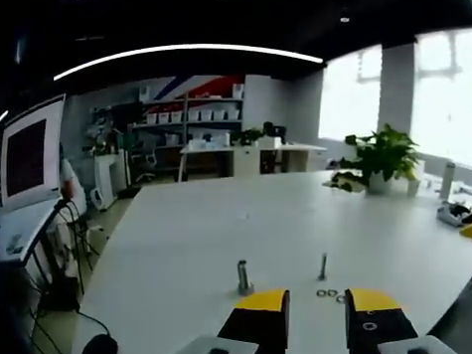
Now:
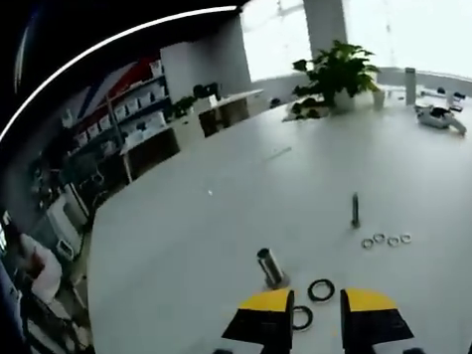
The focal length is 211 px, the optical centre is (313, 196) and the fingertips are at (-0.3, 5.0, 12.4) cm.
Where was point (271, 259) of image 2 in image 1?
[245, 269]
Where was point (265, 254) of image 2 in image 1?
[243, 263]
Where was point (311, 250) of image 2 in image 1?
[281, 281]
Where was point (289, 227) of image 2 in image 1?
[277, 262]
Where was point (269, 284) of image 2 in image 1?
[239, 287]
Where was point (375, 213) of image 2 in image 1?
[342, 276]
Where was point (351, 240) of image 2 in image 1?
[312, 286]
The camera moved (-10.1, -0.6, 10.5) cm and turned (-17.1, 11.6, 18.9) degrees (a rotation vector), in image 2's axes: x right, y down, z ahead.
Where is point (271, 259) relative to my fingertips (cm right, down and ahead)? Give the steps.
Match in image 1: (245, 269)
Lens distortion: small
Without the rotation = (245, 269) rotated by (17.1, -11.6, -18.9) degrees = (220, 232)
Parallax in x = 220 - 271 = -51 px
Pixels from centre = 220 - 313 = -93 px
Depth = (focal length * move right - pixels from centre * move ahead) / parallax = (211 * (-10.1) - (-93) * 10.5) / (-51) = (-2131.1 - (-976.5)) / (-51) = -1154.6 / (-51) = 22.6 cm
Right of the camera: about -4.7 cm
Down from the camera: about 7.0 cm
Offset = (right, down, depth) - fingertips = (-4.7, 7.0, 22.6) - (-0.3, 5.0, 12.4) = (-4.4, 2.0, 10.2) cm
Would closing now pinch that exact spot? no
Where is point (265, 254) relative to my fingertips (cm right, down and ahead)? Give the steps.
Match in image 1: (243, 263)
Lens distortion: small
Without the rotation = (243, 263) rotated by (17.1, -11.6, -18.9) degrees = (215, 228)
Parallax in x = 215 - 265 = -50 px
Pixels from centre = 215 - 313 = -98 px
Depth = (focal length * move right - pixels from centre * move ahead) / parallax = (211 * (-10.1) - (-98) * 10.5) / (-50) = (-2131.1 - (-1029)) / (-50) = -1102.1 / (-50) = 22.0 cm
Right of the camera: about -5.3 cm
Down from the camera: about 6.3 cm
Offset = (right, down, depth) - fingertips = (-5.3, 6.3, 22.0) - (-0.3, 5.0, 12.4) = (-5.0, 1.3, 9.6) cm
Would closing now pinch that exact spot? no
